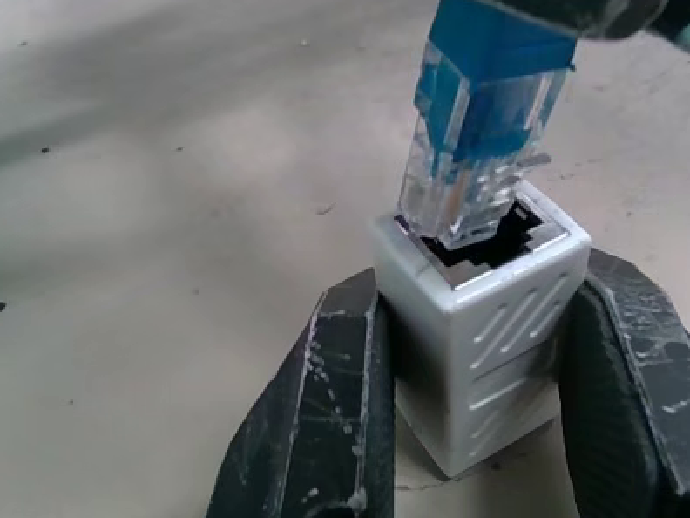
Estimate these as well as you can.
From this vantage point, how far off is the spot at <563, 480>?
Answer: around 0.088 metres
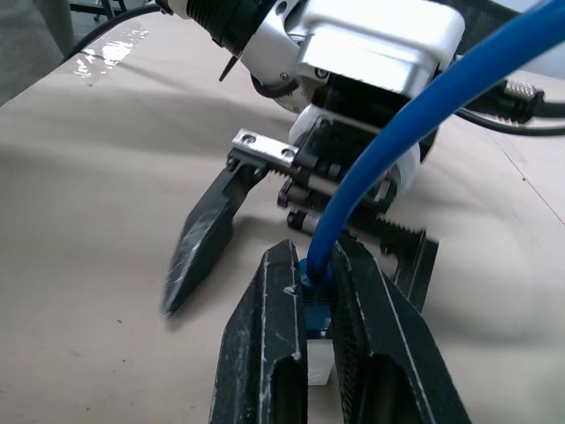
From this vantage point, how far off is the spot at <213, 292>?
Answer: around 0.145 metres
